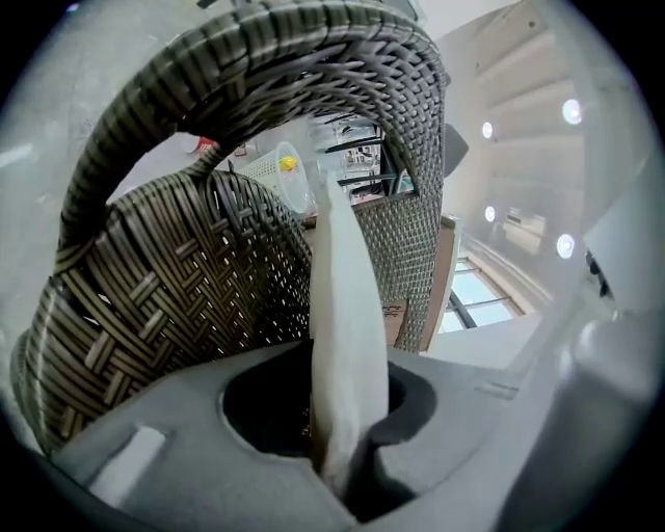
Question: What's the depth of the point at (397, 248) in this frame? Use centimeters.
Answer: 33.8 centimeters

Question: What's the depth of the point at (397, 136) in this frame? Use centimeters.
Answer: 15.2 centimeters

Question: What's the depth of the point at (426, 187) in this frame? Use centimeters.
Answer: 25.0 centimeters

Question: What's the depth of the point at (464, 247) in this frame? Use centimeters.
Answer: 502.0 centimeters

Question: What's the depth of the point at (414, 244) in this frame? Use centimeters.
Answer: 34.0 centimeters

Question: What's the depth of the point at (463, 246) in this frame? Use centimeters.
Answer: 503.4 centimeters

